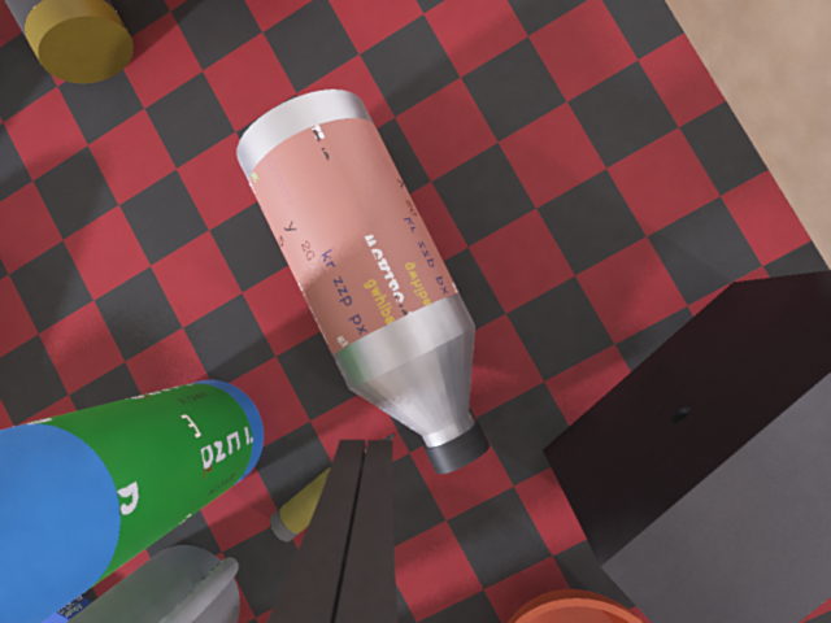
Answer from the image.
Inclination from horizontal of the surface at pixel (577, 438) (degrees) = 90
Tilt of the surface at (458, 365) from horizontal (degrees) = 56
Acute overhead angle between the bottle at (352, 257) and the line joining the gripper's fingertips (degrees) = 62
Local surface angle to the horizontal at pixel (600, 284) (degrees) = 0
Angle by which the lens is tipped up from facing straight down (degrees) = 7
